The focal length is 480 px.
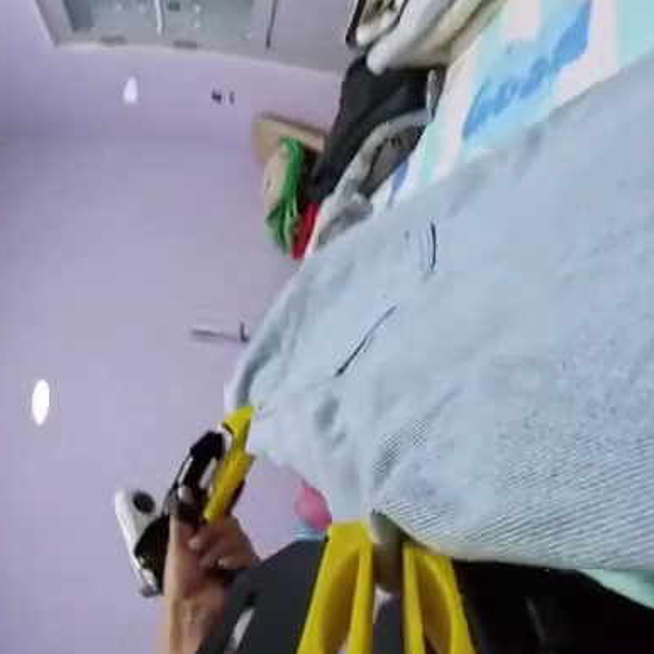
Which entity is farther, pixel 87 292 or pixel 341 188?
pixel 87 292

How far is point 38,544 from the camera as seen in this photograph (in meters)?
2.309

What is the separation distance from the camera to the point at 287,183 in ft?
8.255

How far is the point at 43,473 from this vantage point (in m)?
2.391

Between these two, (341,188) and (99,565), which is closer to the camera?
(341,188)

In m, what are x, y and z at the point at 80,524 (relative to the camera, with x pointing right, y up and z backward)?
(-1.426, -0.977, -2.380)

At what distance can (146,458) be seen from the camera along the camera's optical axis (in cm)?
251.6

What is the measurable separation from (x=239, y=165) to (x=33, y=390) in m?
1.689

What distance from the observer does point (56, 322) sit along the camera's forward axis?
255.4 cm

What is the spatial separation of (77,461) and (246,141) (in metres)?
1.998

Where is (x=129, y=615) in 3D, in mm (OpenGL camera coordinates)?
(-1223, -1553, -2329)

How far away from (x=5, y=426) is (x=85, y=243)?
3.572 ft

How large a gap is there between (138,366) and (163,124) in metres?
1.394

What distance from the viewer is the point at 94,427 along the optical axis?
8.174 feet

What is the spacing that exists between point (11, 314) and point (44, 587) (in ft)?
5.127

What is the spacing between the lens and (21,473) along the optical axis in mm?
2366

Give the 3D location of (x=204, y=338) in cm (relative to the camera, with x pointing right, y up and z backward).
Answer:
(-67.1, -3.5, -268.8)

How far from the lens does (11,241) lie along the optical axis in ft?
8.505

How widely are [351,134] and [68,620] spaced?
287.1 cm

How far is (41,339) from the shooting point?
2.524 metres
